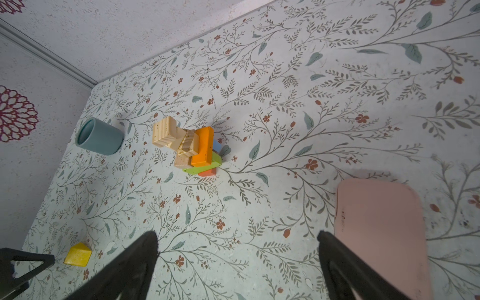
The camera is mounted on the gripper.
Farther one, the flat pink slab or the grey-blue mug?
The grey-blue mug, I'd say.

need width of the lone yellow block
That'd be about 4.3 centimeters.

